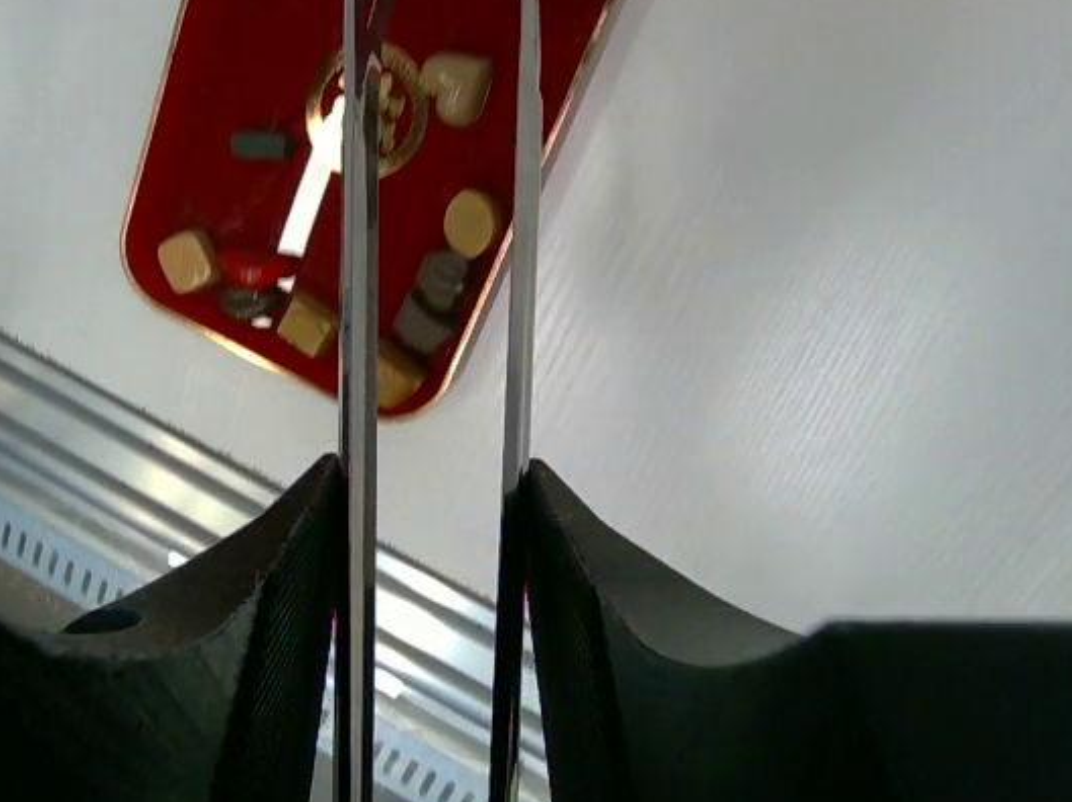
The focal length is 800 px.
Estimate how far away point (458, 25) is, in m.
0.316
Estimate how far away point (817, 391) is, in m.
0.316
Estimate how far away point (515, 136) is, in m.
0.320
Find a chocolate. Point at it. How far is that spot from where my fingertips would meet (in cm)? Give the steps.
Where the fingertips would meet: at (431, 470), depth ≈ 14.9 cm
Chocolate: at (471, 219), depth ≈ 31.8 cm
Forward = object depth - fingertip depth = 31.8 - 14.9 = 16.9 cm
Right of the fingertips ≈ 1.3 cm
Down from the fingertips ≈ -8.0 cm
Distance = √(forward² + right² + down²) = √(16.9² + 1.3² + (-8.0)²) = 18.7 cm
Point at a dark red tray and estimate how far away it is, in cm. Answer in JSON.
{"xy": [232, 61], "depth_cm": 34.4}
